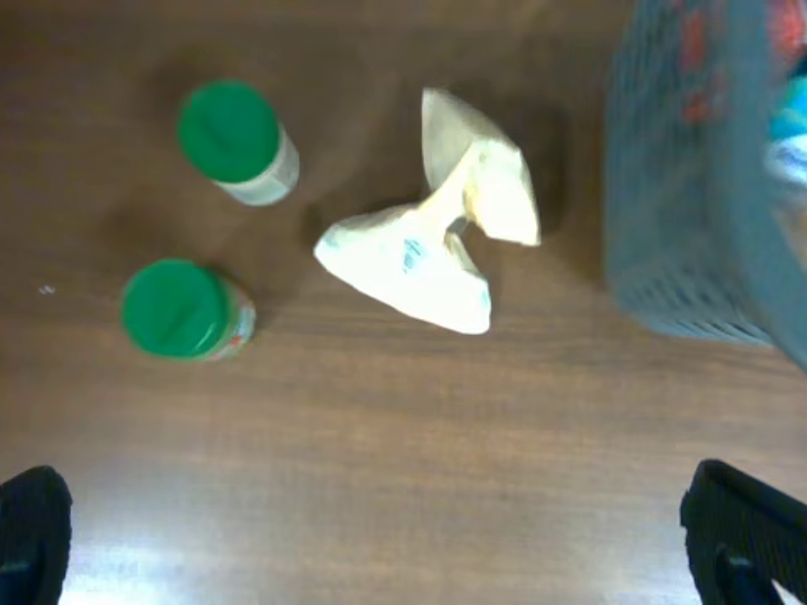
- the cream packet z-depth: 38.4 centimeters
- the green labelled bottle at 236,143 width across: 6.4 centimeters
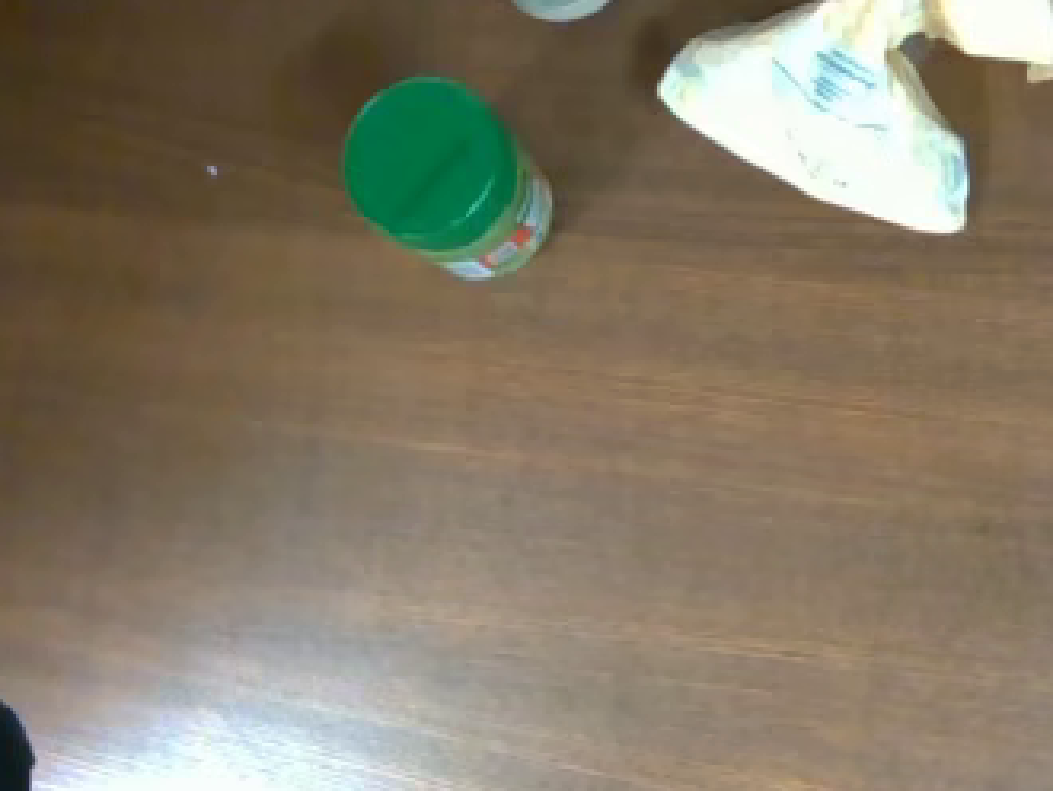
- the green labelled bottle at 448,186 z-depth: 40.6 centimeters
